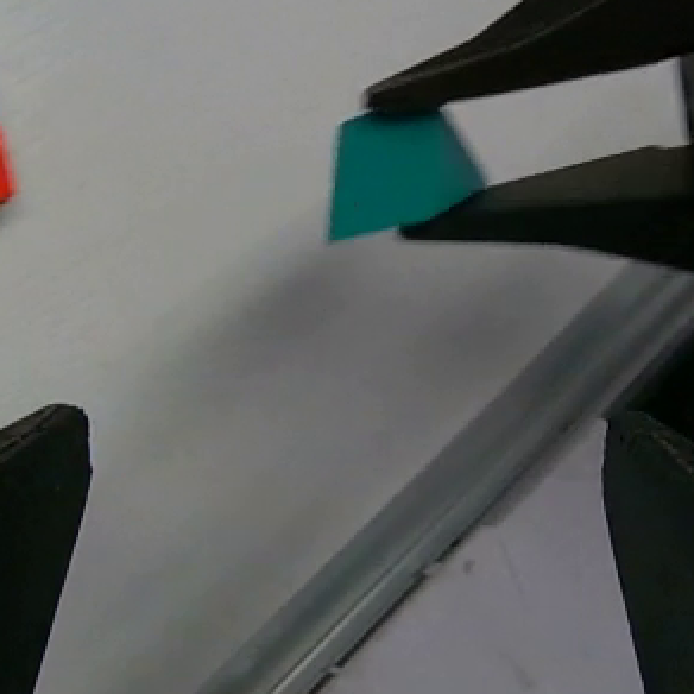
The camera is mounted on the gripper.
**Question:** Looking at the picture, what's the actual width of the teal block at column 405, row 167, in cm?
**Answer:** ~3.1 centimeters.

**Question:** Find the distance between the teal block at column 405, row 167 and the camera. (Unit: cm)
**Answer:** ~20.8 centimeters.

